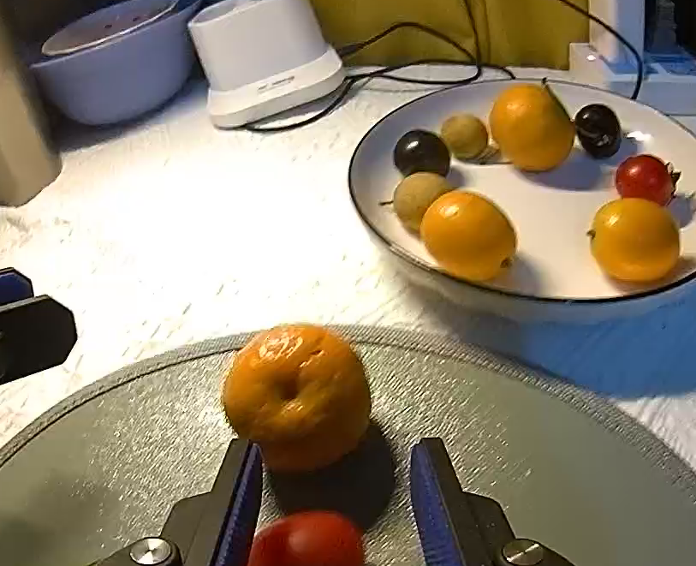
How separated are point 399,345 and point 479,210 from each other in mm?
58

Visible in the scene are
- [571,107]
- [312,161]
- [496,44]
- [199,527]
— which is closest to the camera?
[199,527]

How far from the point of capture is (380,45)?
1.295 feet

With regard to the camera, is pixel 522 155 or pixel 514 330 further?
pixel 522 155

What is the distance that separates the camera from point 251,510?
3.84 inches

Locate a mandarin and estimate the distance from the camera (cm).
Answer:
(295, 397), 14.2 cm

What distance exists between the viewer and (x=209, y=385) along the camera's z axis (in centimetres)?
19.2

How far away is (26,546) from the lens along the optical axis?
149 mm

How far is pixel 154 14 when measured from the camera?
1.320ft

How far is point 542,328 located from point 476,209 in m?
0.051

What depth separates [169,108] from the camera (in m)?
0.403

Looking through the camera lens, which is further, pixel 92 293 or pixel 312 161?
pixel 312 161

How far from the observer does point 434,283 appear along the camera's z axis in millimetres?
185

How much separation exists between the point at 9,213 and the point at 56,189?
39 millimetres

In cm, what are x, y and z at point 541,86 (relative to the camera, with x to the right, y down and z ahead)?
(9.3, -9.5, 22.9)

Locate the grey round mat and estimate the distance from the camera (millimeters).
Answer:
(642, 491), 133 millimeters

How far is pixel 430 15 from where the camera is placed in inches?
14.47

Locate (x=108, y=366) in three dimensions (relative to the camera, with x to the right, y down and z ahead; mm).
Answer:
(-104, 35, 210)

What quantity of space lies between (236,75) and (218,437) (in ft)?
0.943

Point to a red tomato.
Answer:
[308,564]
